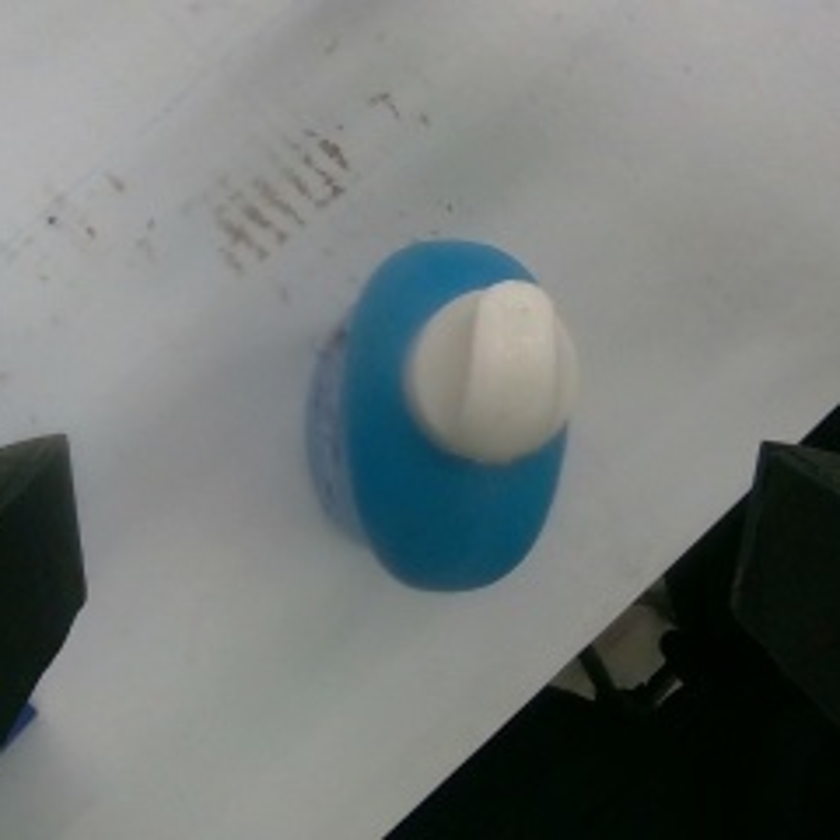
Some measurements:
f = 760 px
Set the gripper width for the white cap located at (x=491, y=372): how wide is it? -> 3.2 centimeters
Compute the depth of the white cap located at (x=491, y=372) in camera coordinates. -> 13.7 centimeters
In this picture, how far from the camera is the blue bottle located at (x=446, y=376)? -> 14.1 centimeters
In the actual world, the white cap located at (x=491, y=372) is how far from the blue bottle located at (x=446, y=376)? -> 0.9 centimeters
